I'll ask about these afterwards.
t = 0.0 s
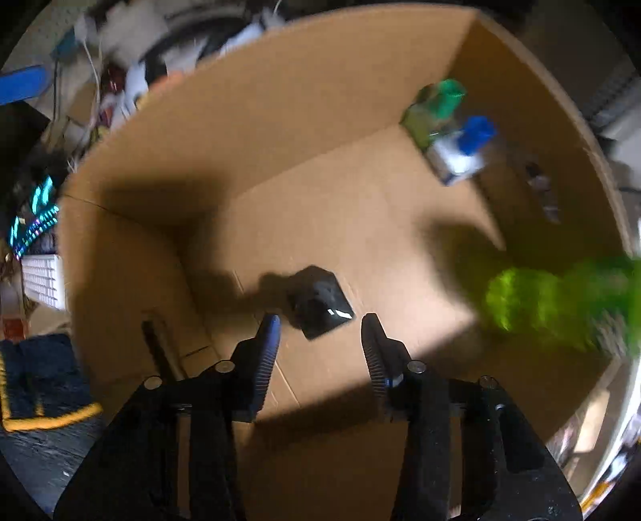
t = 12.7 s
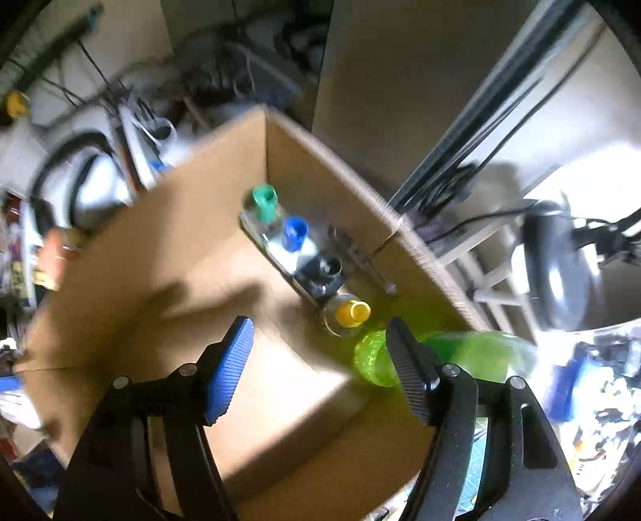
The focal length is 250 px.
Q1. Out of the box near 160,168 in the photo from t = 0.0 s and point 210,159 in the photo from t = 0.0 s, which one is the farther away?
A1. Point 210,159 in the photo from t = 0.0 s

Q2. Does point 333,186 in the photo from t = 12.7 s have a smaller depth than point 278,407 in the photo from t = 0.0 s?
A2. Yes

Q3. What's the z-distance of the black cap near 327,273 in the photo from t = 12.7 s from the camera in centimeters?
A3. About 24.9 cm

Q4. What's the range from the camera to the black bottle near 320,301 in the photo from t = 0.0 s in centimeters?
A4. About 18.3 cm

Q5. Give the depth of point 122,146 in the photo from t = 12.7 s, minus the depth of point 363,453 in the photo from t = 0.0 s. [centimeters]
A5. 14.7 cm

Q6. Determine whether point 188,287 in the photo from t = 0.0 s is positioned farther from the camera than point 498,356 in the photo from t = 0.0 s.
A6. Yes

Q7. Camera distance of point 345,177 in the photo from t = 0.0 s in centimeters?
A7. About 23.2 cm

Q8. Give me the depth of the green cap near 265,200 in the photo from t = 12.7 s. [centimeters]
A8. About 23.7 cm

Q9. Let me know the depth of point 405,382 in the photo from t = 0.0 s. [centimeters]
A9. About 7.2 cm

